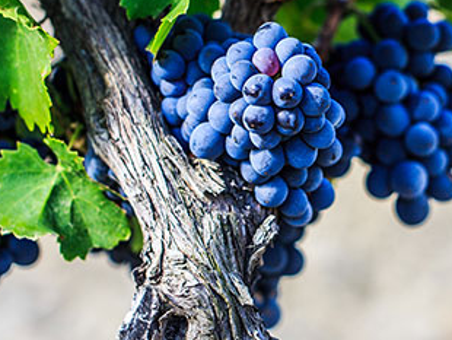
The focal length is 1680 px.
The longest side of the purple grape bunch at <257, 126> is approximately 4.9 in.
